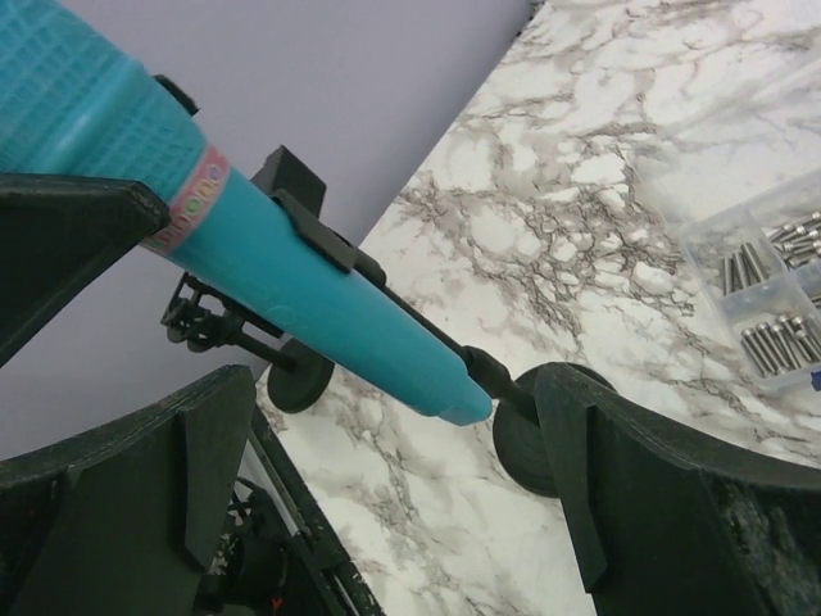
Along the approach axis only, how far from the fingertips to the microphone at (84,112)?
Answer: 1.1 inches
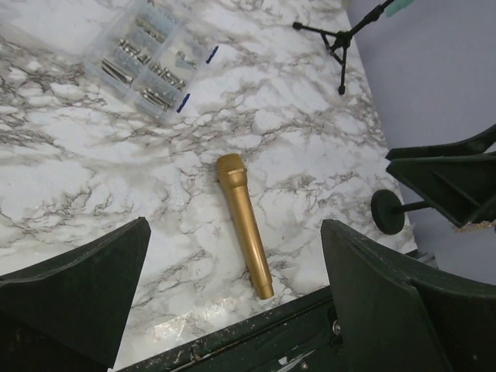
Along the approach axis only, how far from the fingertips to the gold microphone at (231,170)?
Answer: 9.4 inches
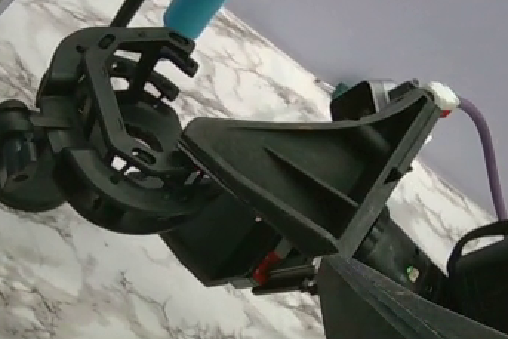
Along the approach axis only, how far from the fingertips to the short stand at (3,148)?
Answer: 3.8 inches
